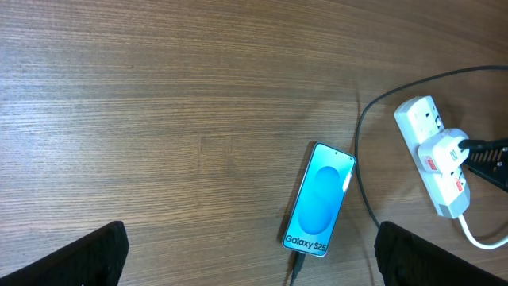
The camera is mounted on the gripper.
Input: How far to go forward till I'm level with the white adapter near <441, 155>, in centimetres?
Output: 24.5 centimetres.
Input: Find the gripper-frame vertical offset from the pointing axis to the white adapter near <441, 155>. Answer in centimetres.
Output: 10.0 centimetres down.
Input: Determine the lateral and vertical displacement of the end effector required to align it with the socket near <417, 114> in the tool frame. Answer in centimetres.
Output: 23.9 centimetres right / 5.4 centimetres down.
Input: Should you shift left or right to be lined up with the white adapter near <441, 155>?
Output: Right.
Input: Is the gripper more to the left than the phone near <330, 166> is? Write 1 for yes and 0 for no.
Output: 1
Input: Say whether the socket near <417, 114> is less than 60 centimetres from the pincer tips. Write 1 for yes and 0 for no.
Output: 1
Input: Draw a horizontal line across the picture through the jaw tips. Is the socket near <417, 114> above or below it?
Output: Above.
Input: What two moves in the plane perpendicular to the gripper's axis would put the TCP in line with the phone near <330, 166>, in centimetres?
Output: 10.4 centimetres right / 11.0 centimetres down.
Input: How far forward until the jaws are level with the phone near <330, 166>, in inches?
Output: 9.1 inches.
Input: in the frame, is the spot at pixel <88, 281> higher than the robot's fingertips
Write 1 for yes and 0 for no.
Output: 0.
